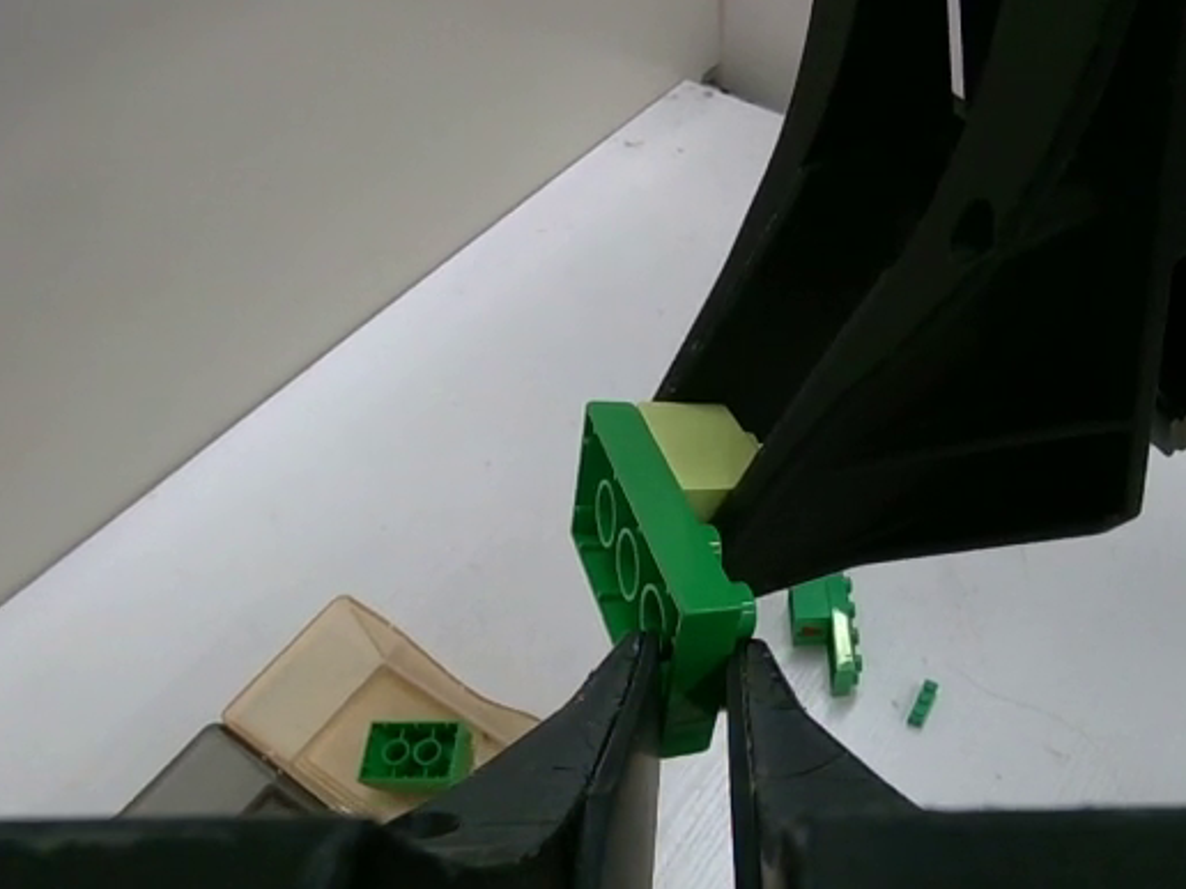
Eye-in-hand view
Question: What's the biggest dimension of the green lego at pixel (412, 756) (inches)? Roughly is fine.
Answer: Approx. 2 in

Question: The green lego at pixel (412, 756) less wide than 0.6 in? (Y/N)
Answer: N

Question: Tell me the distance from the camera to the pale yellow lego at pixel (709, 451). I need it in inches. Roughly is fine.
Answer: Approx. 7 in

